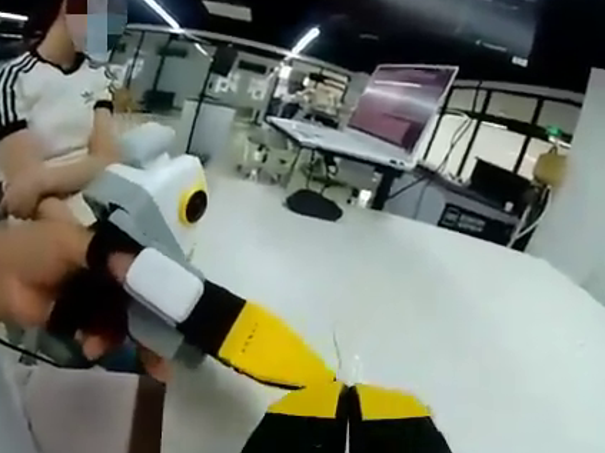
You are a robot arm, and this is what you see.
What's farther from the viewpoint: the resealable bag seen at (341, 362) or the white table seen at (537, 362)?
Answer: white table
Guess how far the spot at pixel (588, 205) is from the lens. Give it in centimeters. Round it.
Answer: 170
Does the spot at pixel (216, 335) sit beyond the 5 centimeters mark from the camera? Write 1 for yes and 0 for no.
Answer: 1
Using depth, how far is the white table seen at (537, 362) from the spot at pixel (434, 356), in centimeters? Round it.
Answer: 17
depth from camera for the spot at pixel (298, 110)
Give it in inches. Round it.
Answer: 198
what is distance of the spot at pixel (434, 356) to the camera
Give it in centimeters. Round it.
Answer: 25
